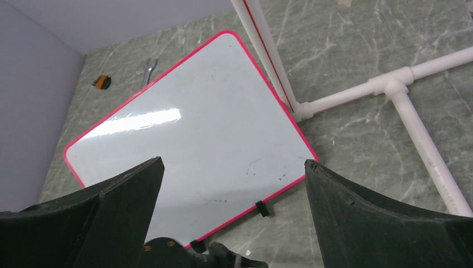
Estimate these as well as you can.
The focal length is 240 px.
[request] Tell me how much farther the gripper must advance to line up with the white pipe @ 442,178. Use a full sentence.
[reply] The along-axis distance from the fingertips to the white pipe @ 442,178 works out to 3.9 inches.
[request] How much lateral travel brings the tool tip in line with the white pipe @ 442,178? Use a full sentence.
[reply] For the fingers to line up with the white pipe @ 442,178, the hand should shift 12.2 inches to the right.
